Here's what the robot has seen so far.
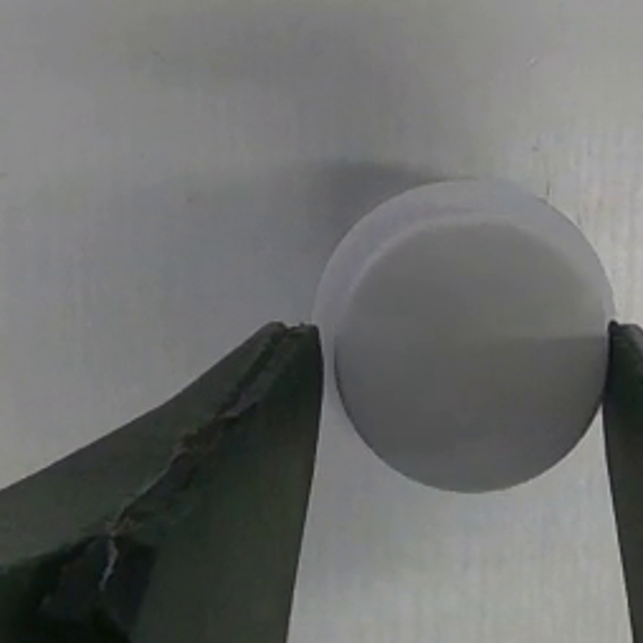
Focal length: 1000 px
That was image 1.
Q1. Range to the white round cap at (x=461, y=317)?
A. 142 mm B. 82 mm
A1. A

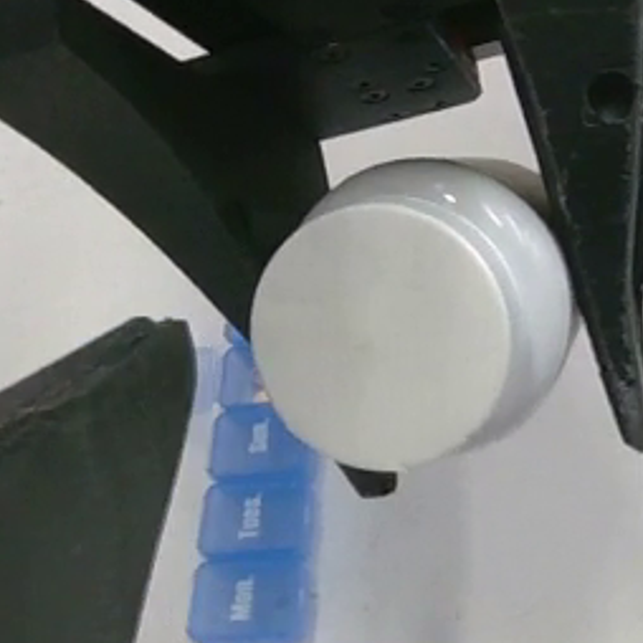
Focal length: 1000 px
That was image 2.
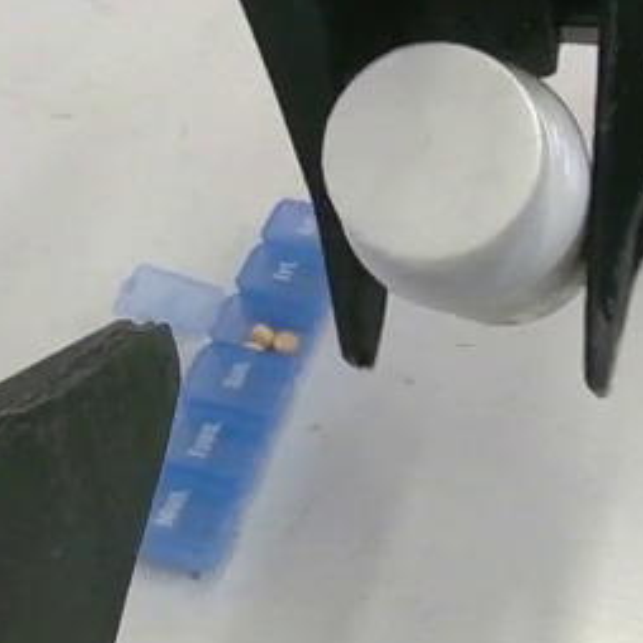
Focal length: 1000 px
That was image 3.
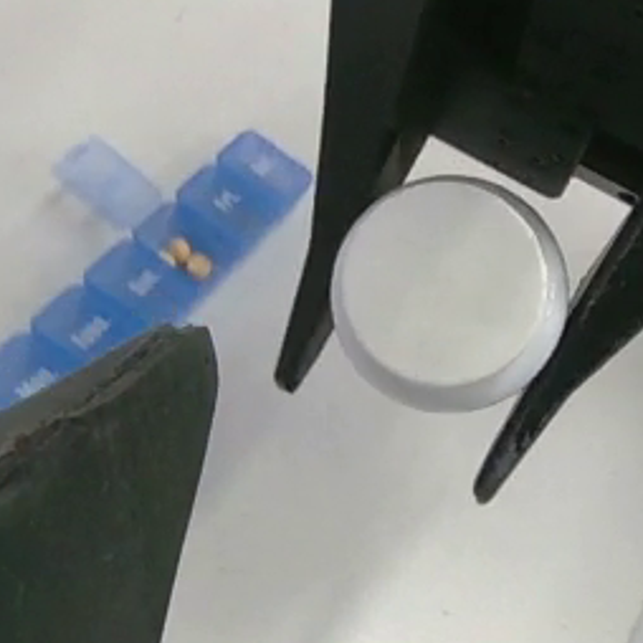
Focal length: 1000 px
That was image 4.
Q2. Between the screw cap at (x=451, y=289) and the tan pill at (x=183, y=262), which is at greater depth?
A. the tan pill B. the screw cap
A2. A

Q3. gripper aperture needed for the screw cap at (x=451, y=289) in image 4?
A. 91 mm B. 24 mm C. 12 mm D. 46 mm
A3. D

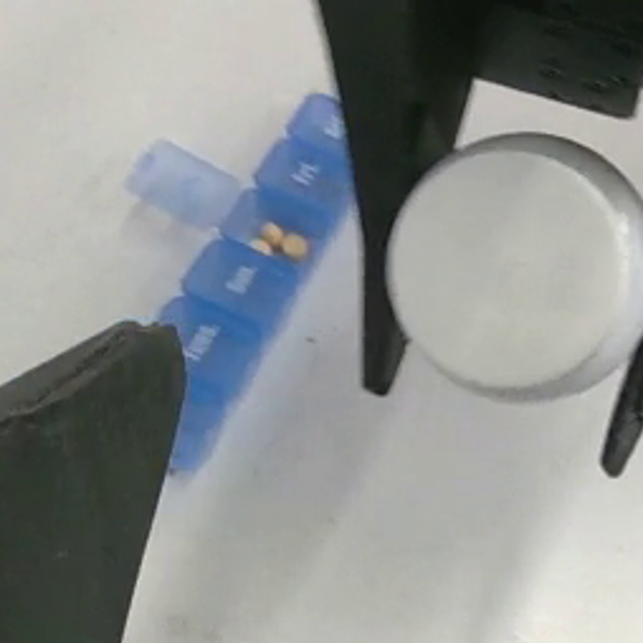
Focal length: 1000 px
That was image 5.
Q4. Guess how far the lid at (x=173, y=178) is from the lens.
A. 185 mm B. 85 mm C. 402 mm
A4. C

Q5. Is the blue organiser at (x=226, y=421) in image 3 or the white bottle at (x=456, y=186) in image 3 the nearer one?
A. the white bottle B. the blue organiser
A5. A

